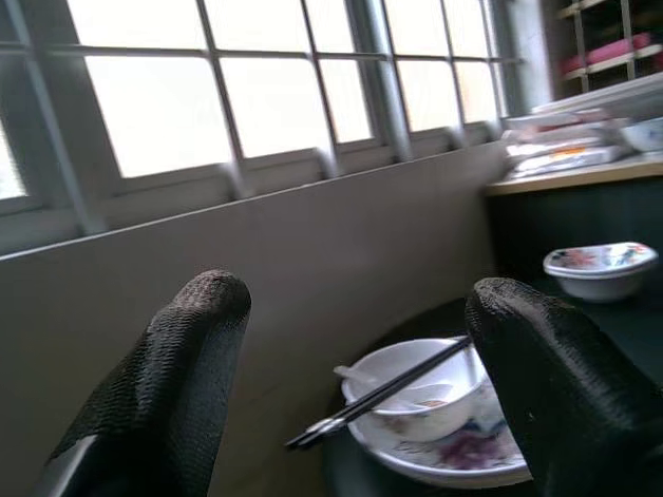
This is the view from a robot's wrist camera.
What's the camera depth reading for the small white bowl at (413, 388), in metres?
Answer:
0.422
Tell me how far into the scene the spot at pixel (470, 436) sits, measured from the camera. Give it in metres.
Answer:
0.380
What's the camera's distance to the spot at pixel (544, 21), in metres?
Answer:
1.122
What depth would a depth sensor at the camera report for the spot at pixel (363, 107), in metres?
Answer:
0.808
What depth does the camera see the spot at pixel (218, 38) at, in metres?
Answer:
0.585
